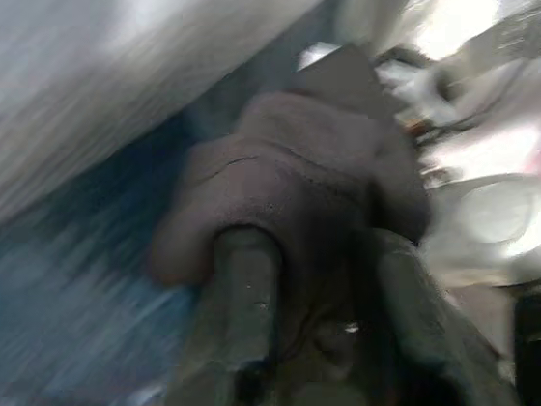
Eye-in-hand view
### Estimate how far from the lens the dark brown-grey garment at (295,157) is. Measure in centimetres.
Approximately 9.8 cm.

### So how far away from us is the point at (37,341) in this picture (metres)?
Approximately 0.263 m.

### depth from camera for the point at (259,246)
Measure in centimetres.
Approximately 7.6 cm.

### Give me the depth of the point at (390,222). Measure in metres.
Approximately 0.108 m.

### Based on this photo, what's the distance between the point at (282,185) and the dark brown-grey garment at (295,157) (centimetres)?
Approximately 1.2 cm.

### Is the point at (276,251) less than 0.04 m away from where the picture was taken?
No.

